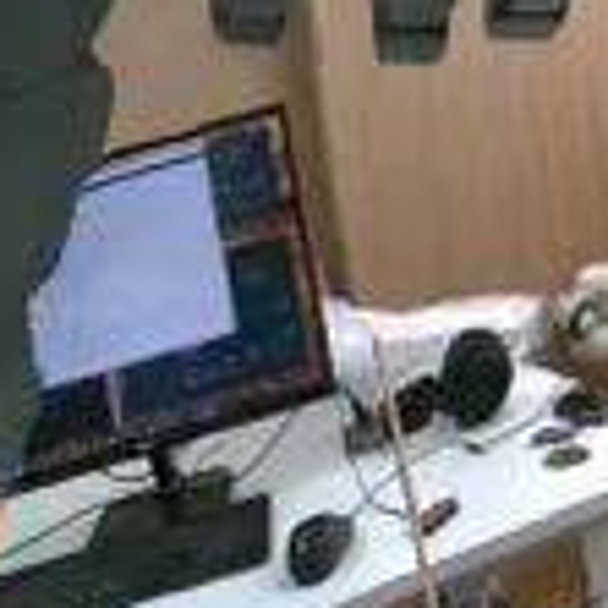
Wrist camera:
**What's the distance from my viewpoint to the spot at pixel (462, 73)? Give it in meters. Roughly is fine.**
around 2.71 meters

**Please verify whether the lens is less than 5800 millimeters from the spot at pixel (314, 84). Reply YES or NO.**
YES

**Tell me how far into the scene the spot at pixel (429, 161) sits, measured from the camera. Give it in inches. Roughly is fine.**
around 106 inches

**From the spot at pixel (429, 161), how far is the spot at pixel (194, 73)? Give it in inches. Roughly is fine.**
around 34 inches

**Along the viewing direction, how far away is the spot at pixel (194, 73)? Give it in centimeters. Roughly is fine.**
around 271 centimeters

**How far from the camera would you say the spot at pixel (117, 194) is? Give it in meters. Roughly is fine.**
around 1.08 meters

